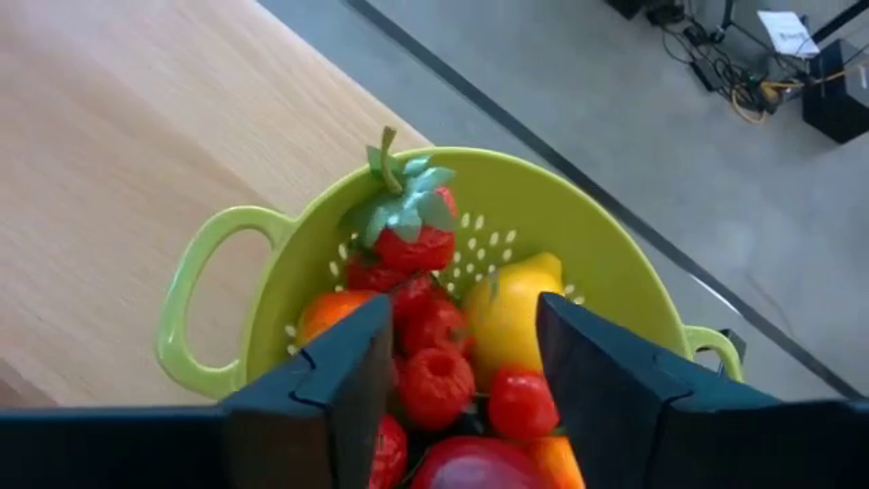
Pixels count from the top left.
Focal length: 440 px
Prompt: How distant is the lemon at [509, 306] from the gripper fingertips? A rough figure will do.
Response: 7 cm.

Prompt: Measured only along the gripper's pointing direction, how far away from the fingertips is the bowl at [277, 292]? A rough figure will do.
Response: 2 cm.

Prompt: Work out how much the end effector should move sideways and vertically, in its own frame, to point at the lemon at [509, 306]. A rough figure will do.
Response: 2 cm right, 3 cm down.

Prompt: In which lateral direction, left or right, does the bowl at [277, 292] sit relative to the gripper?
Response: Left.

